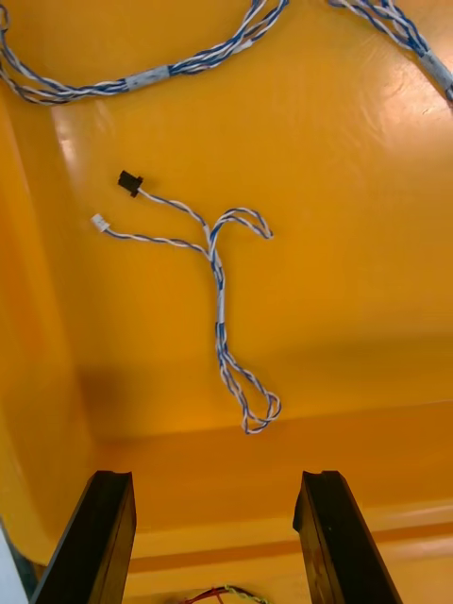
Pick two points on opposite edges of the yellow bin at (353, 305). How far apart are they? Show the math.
Physical size ≈ 24.8 cm
Edge pixels: (226, 62), (226, 580)
Size in pixels = 580 - 62 = 518 px
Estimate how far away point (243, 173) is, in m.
0.183
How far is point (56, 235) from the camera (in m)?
0.190
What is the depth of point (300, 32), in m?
0.165
